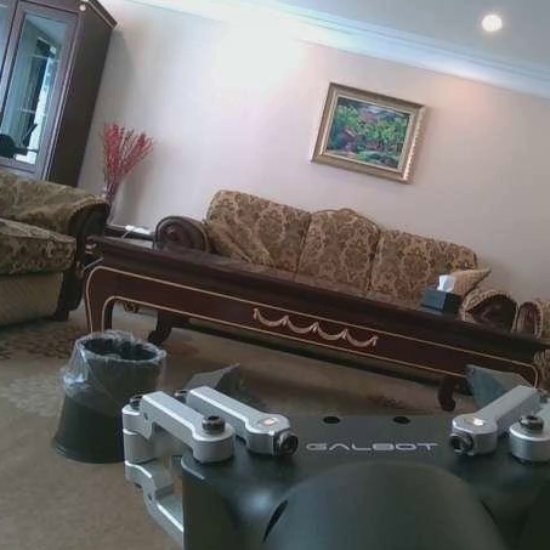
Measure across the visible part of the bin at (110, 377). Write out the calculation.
True size ~ 35.3 cm
Endpoints: (76, 460), (129, 333)
Apparent size = sqrt((129 - 76)**2 + (460 - 333)**2) = 138 px
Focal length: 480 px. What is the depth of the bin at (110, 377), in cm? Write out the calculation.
Distance = focal length * true size / apparent size = 480 * 35.3 / 138 = 122.8 cm
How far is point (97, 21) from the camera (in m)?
3.567
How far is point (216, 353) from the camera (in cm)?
249.4
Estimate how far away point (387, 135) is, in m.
3.846
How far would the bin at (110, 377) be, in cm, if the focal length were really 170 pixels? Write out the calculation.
Distance = focal length * true size / apparent size = 170 * 35.3 / 138 = 43.5 cm
